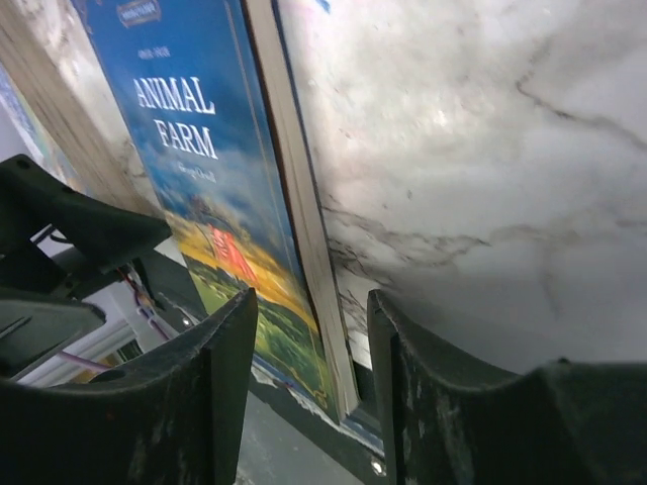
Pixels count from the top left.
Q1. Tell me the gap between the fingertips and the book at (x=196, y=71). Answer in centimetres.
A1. 9.2 cm

